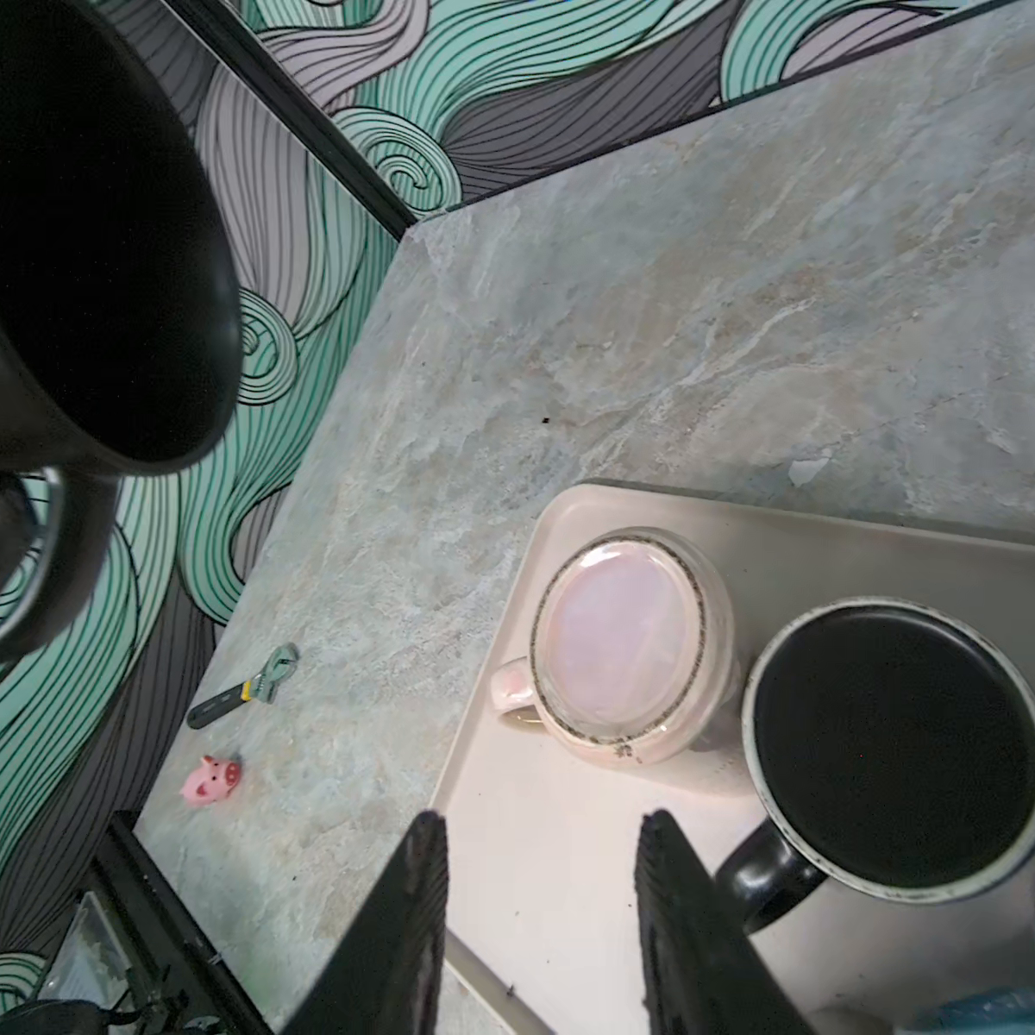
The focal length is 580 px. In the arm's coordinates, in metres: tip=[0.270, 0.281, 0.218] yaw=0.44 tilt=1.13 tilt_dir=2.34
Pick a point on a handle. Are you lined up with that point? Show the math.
Handle: at (765, 878)
Going straight down, the gripper lands at: (769, 876)
Error right in the image: about -0.001 m
Error up in the image: about 0.000 m
Image right, in the arm's axes = (cos(yaw), sin(yaw)) = (cos(0.44), sin(0.44)) = (0.905, 0.426)
Image up, in the arm's axes = (-sin(yaw), cos(yaw)) = (-0.426, 0.905)
Move = error right * image right + error up * image up = -0.001 * (0.905, 0.426) + 0.000 * (-0.426, 0.905) = (-0.001, 0.000) m
Goal = tip + move = (0.270, 0.281) + (-0.001, 0.000) = (0.269, 0.281) m
Distance to move = sqrt((-0.001)^2 + 0.000^2) = 0.001 m
Lined up (within 0.02 m)? 0.001 < 0.02, so yes
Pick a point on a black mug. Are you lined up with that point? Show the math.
Black mug: at (897, 735)
Going straight down, the gripper lands at: (769, 876)
Error right in the image: about 0.049 m
Error up in the image: about 0.033 m
Image right, in the arm's axes = (cos(yaw), sin(yaw)) = (cos(0.44), sin(0.44)) = (0.905, 0.426)
Image up, in the arm's axes = (-sin(yaw), cos(yaw)) = (-0.426, 0.905)
Move = error right * image right + error up * image up = 0.049 * (0.905, 0.426) + 0.033 * (-0.426, 0.905) = (0.030, 0.051) m
Goal = tip + move = (0.270, 0.281) + (0.030, 0.051) = (0.300, 0.332) m
Distance to move = sqrt(0.030^2 + 0.051^2) = 0.059 m
Lined up (within 0.02 m)? 0.059 >= 0.02, so no
